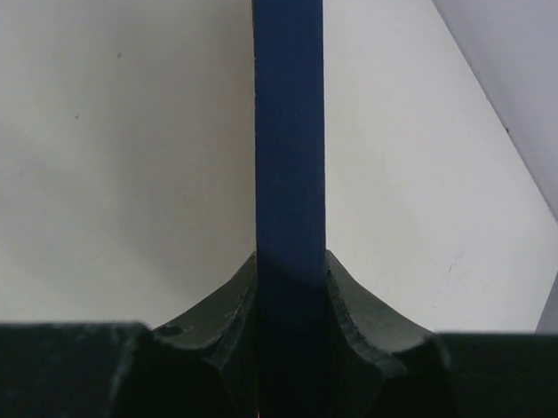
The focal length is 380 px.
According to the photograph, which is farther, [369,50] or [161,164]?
[369,50]

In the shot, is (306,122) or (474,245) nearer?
(306,122)

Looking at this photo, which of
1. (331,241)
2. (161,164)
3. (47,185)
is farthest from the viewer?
(331,241)

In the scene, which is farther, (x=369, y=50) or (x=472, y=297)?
(x=472, y=297)

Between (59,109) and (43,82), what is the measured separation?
23 millimetres

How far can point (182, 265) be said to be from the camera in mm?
379

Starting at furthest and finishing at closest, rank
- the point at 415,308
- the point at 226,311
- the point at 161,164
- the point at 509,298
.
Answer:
the point at 509,298 > the point at 415,308 > the point at 161,164 > the point at 226,311

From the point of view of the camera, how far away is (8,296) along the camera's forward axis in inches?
12.19

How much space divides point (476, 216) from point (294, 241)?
60.4 centimetres

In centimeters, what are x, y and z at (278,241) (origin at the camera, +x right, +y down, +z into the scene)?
(0.0, 0.9, 11.1)

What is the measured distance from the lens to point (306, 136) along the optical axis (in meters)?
0.112

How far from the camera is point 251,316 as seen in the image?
98 mm

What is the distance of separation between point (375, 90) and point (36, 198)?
40.9 centimetres

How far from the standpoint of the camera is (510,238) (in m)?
0.672

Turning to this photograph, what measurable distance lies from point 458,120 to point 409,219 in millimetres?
199

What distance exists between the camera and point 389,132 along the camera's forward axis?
0.525 meters

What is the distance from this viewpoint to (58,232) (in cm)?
32.8

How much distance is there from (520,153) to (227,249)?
59.0 cm

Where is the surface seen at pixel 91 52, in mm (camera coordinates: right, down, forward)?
(-163, -137, 341)

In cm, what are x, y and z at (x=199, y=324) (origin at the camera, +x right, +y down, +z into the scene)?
(-1.6, 2.3, 7.8)

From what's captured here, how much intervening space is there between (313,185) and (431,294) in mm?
519

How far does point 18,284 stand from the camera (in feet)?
1.028

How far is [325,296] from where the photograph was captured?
0.109 m
